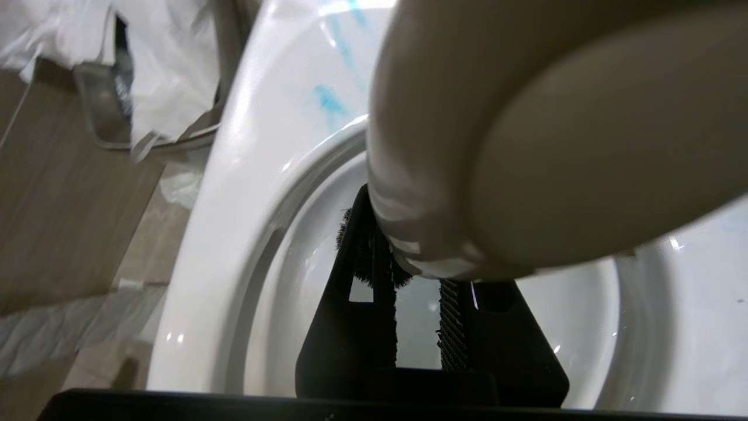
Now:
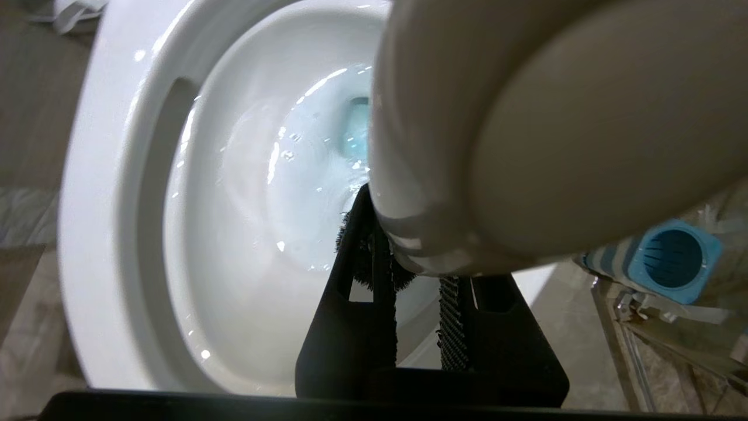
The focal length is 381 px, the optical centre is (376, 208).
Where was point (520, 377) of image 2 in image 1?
on the gripper
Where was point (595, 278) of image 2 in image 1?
hidden
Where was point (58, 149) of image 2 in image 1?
[106, 240]
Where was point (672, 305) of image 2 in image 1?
out of view
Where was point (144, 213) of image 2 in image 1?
[224, 378]
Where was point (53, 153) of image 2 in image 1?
[101, 244]
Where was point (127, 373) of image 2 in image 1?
out of view
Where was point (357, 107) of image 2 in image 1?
hidden
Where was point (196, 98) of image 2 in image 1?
[278, 242]
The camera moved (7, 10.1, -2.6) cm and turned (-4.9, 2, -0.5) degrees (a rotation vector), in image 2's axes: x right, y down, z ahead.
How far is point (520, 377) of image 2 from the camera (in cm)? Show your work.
Same point in image 1: it moves with the camera, so can't triangulate
Depth ≈ 7.1 cm
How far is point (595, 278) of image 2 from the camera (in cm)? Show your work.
Same point in image 1: hidden, so can't triangulate
Depth ≈ 70.0 cm
